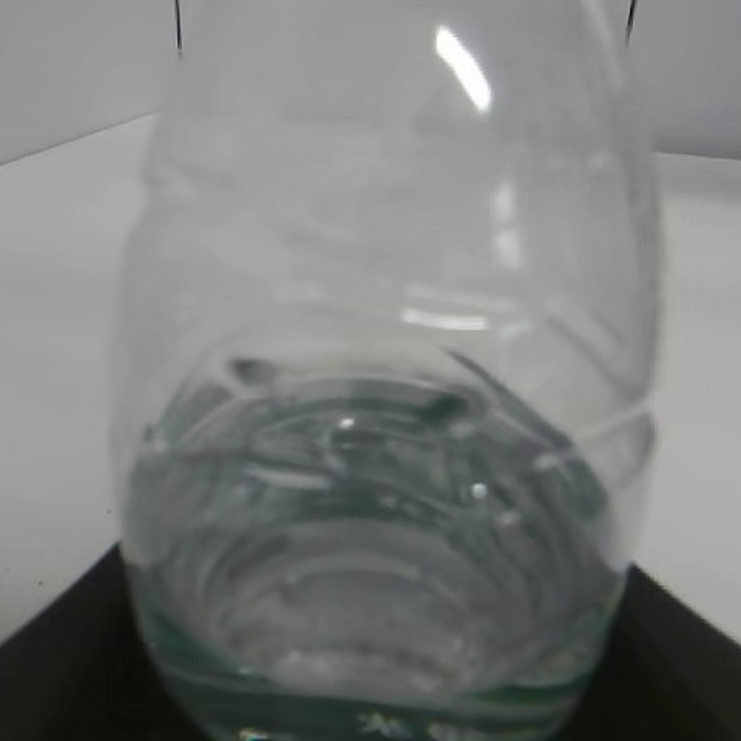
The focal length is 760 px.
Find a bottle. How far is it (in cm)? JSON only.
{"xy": [391, 301], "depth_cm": 32.0}
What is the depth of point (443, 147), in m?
0.45
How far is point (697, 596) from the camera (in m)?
0.19
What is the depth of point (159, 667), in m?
0.09
